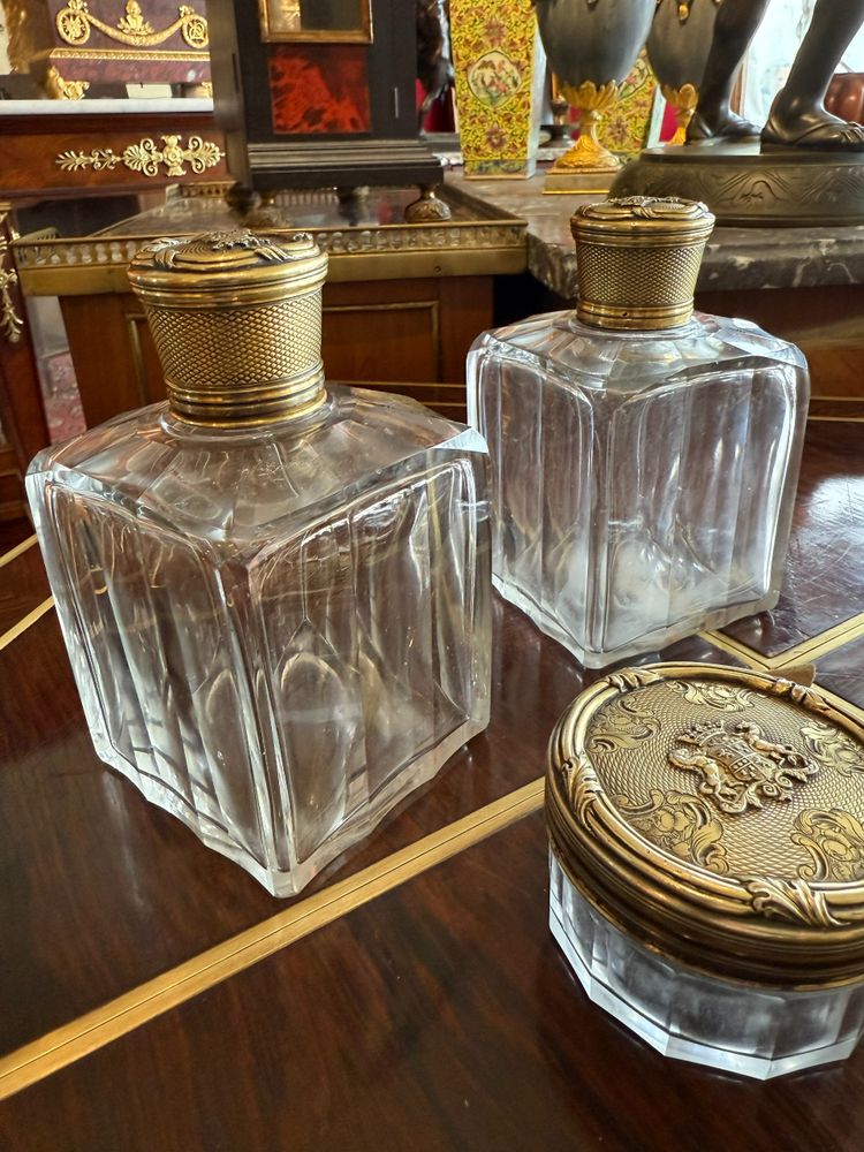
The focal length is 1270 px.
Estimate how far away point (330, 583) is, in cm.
36.0
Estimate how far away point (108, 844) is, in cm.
36.7
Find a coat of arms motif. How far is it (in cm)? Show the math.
Position in the image: (740, 764)
Edges: (674, 747), (806, 779)
Size in pixels = √((806 − 674)² + (779 − 747)²) = 136 px
Actual size ≈ 3.3 cm
Depth = focal length × actual size ÷ size in pixels = 1270 × 3.3 ÷ 136 = 30.8 cm
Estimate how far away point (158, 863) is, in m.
0.360
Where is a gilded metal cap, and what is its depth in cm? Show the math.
Position in the image: (235, 325)
Edges: (187, 240), (288, 415)
Size in pixels = √((288 − 187)² + (415 − 240)²) = 202 px
Actual size ≈ 5.3 cm
Depth = focal length × actual size ÷ size in pixels = 1270 × 5.3 ÷ 202 = 33.3 cm
